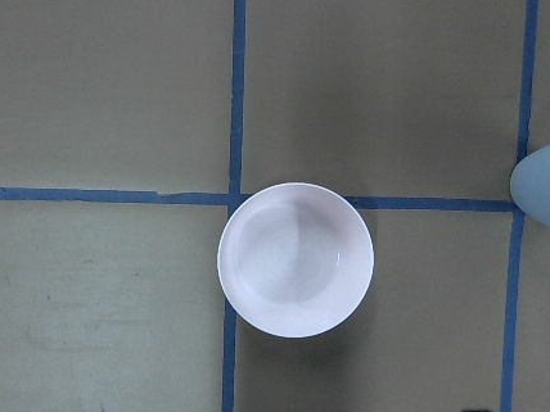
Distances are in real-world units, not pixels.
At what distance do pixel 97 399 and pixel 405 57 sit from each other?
38.9cm

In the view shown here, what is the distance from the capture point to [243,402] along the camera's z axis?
509 mm

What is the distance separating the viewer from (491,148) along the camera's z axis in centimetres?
52.1

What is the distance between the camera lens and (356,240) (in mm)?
479

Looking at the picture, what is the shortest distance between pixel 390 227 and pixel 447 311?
0.290 feet

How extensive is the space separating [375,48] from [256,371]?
0.291 metres

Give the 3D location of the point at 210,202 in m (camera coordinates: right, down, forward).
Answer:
(-0.055, -0.003, 0.497)

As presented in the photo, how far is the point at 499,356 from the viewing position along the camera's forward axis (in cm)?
53.1

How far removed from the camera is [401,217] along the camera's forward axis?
20.30 inches

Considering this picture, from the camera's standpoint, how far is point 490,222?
52.4cm

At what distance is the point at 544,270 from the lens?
0.532m

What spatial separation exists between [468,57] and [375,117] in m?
0.092

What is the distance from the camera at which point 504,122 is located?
0.521m

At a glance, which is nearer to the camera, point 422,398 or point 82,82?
point 82,82

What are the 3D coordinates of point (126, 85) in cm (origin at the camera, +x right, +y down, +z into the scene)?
(-12.2, -10.0, 48.5)

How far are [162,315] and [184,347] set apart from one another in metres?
0.033

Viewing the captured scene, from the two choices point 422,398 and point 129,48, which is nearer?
point 129,48

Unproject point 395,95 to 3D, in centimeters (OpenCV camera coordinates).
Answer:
(10.0, -9.2, 50.9)

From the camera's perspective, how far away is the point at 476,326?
0.528 meters

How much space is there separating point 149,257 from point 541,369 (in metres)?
0.353
